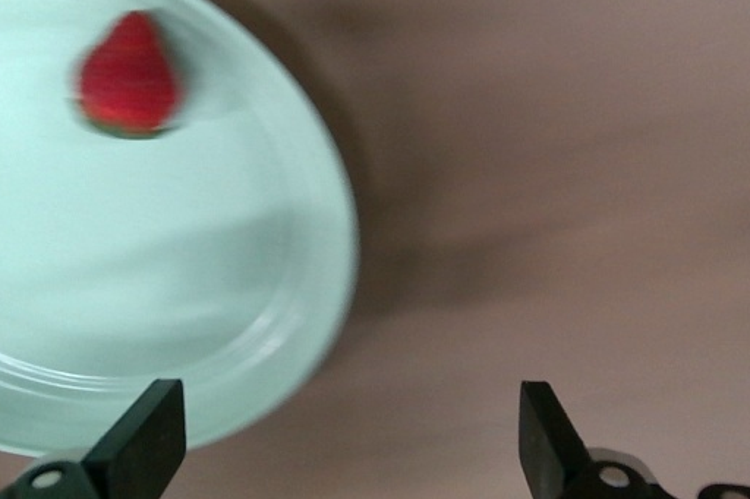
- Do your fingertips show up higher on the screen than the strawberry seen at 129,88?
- no
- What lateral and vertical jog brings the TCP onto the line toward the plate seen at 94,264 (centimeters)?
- 10.3 centimeters to the left; 2.5 centimeters up
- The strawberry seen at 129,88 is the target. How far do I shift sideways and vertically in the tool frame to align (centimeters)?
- 6.7 centimeters to the left; 8.9 centimeters up
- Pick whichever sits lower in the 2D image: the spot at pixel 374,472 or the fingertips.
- the spot at pixel 374,472
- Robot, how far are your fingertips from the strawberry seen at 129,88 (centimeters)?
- 11.2 centimeters
